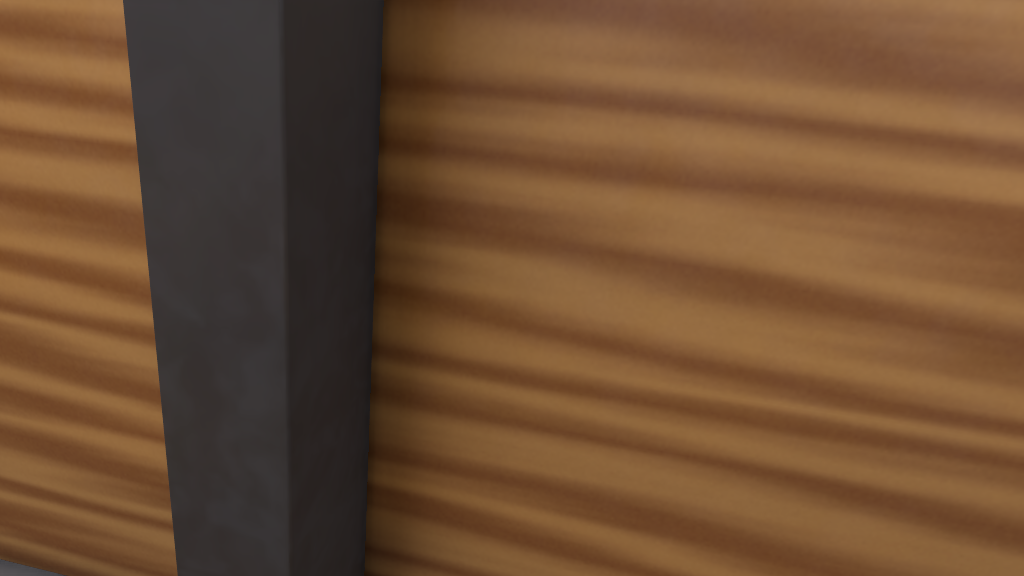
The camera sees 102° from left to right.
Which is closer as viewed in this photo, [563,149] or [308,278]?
[308,278]

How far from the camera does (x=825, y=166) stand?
0.221 metres

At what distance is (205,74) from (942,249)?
36.2 cm

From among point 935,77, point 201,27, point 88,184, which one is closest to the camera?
point 201,27

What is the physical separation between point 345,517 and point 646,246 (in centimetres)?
26.1

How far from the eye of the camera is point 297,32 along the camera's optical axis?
170 mm

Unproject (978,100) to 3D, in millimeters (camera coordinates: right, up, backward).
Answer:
(229, 92, -206)

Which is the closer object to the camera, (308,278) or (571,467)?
(308,278)

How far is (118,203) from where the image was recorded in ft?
0.937

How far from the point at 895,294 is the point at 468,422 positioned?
0.857 feet

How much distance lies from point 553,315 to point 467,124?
0.407ft

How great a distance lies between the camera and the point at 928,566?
261mm

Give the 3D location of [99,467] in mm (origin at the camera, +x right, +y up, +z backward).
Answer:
(-336, -146, -341)

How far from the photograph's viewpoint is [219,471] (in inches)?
8.40

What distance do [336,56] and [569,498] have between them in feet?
0.967

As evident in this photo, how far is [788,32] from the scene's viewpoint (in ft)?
0.691

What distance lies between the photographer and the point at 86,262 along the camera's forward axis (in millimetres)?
300

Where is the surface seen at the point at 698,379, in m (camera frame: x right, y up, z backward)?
(0.114, -0.056, -0.256)

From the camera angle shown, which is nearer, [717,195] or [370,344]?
[717,195]

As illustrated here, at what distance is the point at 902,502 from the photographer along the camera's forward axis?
10.03 inches

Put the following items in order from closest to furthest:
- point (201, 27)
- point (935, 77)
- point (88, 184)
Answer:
1. point (201, 27)
2. point (935, 77)
3. point (88, 184)

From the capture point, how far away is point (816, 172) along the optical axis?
222mm

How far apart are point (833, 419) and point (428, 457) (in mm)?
258
